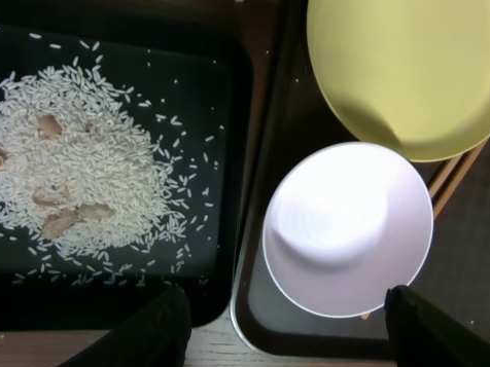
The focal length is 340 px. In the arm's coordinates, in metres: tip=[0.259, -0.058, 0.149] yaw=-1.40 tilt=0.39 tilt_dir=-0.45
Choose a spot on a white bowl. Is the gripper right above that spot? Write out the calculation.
White bowl: pixel (348, 226)
Spot straight below the gripper: (235, 205)
Error right in the image: about 0.088 m
Error up in the image: about -0.022 m
Image right, in the arm's axes = (cos(yaw), sin(yaw)) = (cos(-1.40), sin(-1.40)) = (0.170, -0.985)
Image up, in the arm's axes = (-sin(yaw), cos(yaw)) = (0.985, 0.170)
Move = error right * image right + error up * image up = 0.088 * (0.170, -0.985) + (-0.022) * (0.985, 0.170) = (-0.007, -0.090) m
Target = tip + move = (0.259, -0.058) + (-0.007, -0.090) = (0.252, -0.148) m
Distance to move = sqrt((-0.007)^2 + (-0.090)^2) = 0.090 m
Lined up (within 0.02 m)? 0.090 >= 0.02, so no
